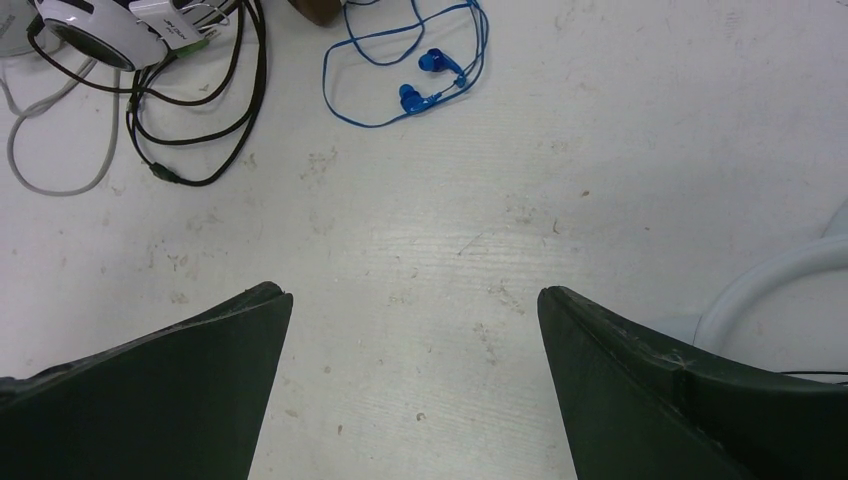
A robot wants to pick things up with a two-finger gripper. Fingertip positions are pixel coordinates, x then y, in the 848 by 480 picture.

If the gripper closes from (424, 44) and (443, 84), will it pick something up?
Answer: Yes

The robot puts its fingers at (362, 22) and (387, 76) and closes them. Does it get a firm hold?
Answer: No

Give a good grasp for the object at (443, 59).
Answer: [[425, 45], [445, 81]]

